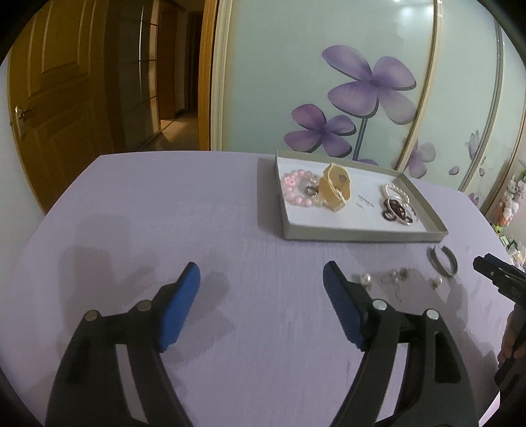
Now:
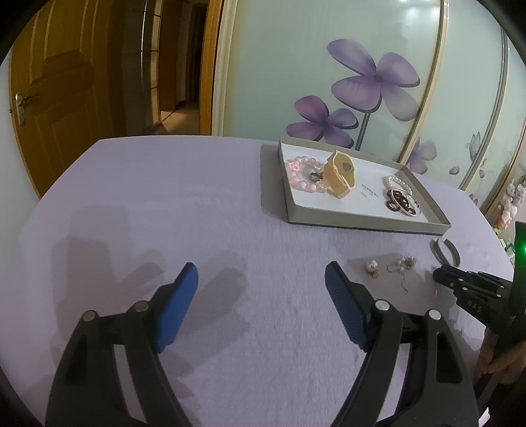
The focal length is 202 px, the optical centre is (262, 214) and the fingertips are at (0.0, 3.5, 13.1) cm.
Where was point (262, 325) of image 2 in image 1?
[257, 335]
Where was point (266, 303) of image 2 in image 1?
[261, 315]
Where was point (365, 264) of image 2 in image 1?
[359, 277]
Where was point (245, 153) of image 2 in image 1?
[241, 168]
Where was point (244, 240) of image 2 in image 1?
[240, 256]
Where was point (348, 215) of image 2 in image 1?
[343, 230]
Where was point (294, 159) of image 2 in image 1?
[290, 173]
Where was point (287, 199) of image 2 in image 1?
[282, 216]
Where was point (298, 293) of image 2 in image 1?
[291, 306]
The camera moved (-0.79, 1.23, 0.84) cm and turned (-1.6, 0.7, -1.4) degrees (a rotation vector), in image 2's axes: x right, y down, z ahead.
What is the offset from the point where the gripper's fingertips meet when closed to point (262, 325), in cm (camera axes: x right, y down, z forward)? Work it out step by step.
Same point in image 1: (257, 335)
Lens distortion: too large to triangulate
Depth by eye ≈ 13.8 cm
Right of the camera ≈ 0.0 cm
Down from the camera ≈ 8.5 cm
From the fingertips = (right, down, depth) - fingertips = (0.0, 8.5, 13.8) - (0.0, 3.5, 13.1) = (0.0, 5.0, 0.7) cm
Would the fingertips close on that exact spot? no
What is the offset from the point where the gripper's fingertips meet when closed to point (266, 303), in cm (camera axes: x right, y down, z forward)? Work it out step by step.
Same point in image 1: (261, 315)
Lens distortion: small
Corrected for the turn = (261, 315) rotated by (1.6, -0.7, 1.4) degrees = (256, 308)
Shift in x = 256 - 266 = -10 px
Pixels from centre = 256 - 262 = -6 px
Depth = (focal length * move right - pixels from centre * move ahead) / shift = (202 * (-0.79) - (-6) * 0.84) / (-10) = (-159.58 - (-5.04)) / (-10) = -154.54 / (-10) = 15.5 cm
Right of the camera ≈ 0.3 cm
Down from the camera ≈ 7.2 cm
From the fingertips = (right, down, depth) - fingertips = (0.3, 7.2, 15.5) - (0.0, 3.5, 13.1) = (0.3, 3.7, 2.4) cm
Would the fingertips close on that exact spot? no
